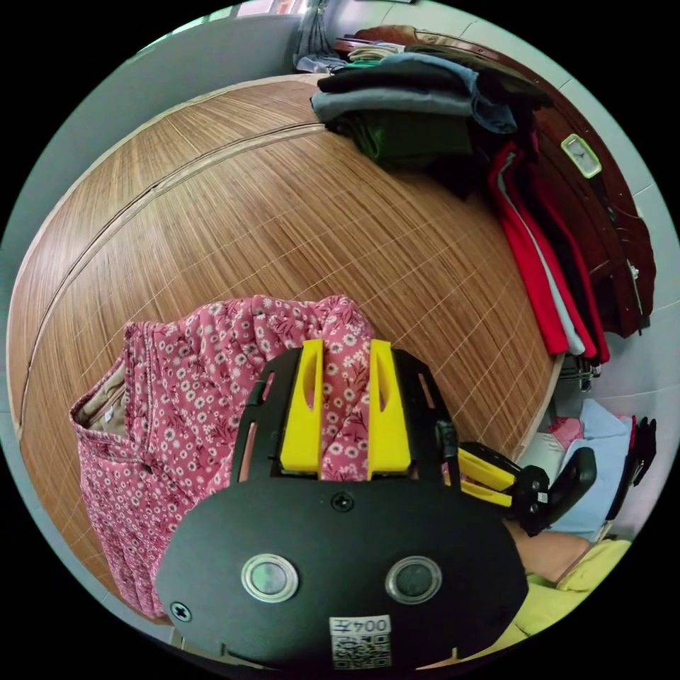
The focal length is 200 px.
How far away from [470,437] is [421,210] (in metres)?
0.410

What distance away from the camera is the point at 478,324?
11.45 inches

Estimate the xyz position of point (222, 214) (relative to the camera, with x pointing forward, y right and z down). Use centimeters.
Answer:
(23.3, -18.2, -20.1)

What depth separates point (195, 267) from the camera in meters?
0.214

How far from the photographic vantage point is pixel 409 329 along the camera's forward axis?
0.259m

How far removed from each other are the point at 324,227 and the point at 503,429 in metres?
0.450

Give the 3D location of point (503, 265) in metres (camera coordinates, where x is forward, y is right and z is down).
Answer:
(0.350, 0.372, -0.189)

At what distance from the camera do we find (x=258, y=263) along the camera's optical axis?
23.2 cm

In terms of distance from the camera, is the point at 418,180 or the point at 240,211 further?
the point at 418,180

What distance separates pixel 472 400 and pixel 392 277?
22.2cm

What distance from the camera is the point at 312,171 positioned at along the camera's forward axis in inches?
11.05

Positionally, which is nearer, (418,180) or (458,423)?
(458,423)

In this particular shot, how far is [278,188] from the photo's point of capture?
0.854ft

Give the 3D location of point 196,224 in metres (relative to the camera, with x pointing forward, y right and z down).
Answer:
(0.223, -0.223, -0.188)

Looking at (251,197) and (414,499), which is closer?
(414,499)

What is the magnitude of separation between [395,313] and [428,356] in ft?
0.244

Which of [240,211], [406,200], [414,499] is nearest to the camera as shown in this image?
[414,499]

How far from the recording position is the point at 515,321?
321mm

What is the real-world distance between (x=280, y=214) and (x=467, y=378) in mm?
372

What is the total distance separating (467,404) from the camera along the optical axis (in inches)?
10.18

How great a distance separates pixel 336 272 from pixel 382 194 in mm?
207

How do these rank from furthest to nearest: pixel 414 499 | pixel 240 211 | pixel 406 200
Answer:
pixel 406 200, pixel 240 211, pixel 414 499

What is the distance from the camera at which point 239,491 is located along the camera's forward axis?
0.046m
